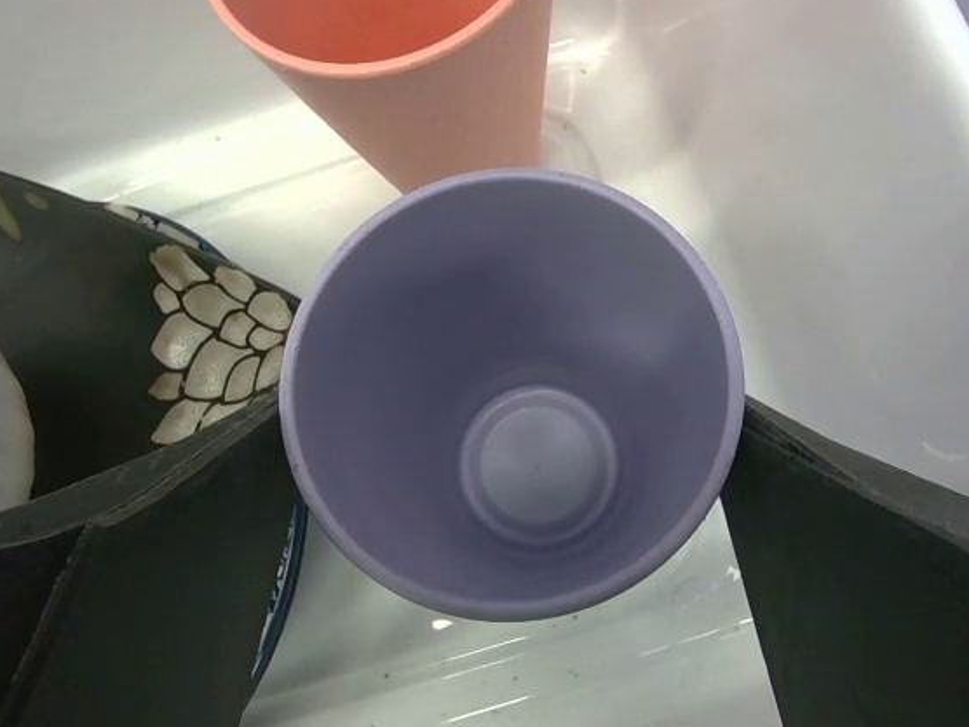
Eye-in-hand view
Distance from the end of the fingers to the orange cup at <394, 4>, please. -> Around 144 mm
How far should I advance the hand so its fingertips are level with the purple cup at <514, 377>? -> Around 27 mm
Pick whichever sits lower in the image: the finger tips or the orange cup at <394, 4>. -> The finger tips
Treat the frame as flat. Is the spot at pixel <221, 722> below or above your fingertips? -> Below
